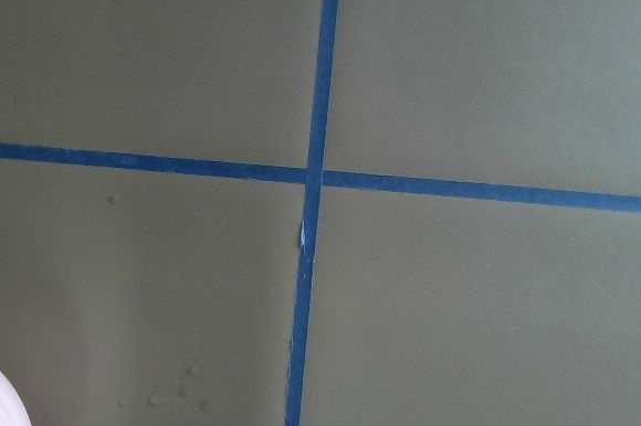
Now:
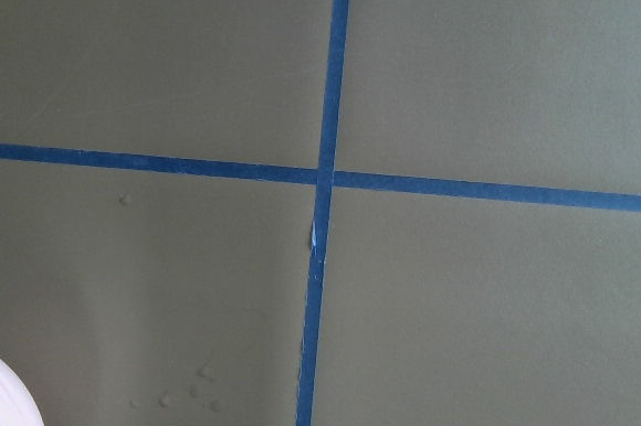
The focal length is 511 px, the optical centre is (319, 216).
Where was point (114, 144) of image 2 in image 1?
[102, 142]
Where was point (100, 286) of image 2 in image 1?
[88, 285]
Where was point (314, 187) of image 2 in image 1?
[303, 186]
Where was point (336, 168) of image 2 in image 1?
[325, 167]
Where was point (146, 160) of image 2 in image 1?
[135, 159]
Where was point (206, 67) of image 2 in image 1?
[195, 67]
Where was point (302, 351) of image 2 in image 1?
[291, 350]
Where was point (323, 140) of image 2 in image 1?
[312, 140]
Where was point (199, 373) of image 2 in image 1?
[188, 372]
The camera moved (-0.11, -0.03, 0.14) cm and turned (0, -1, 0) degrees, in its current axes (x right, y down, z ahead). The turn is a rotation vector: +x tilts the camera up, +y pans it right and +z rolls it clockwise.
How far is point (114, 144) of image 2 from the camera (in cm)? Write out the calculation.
Same point in image 1: (102, 142)
Lens distortion: small
Without the rotation = (102, 142) rotated by (0, 1, 0) degrees = (112, 143)
Disparity in x = 112 − 114 = -2 px, too small to triangulate
Depth by eye ≈ 33.3 cm
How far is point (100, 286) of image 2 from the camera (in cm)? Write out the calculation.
Same point in image 1: (88, 285)
Lens distortion: small
Without the rotation = (88, 285) rotated by (0, 1, 0) degrees = (99, 284)
Disparity in y = 284 − 286 = -2 px, too small to triangulate
Depth by eye ≈ 33.8 cm
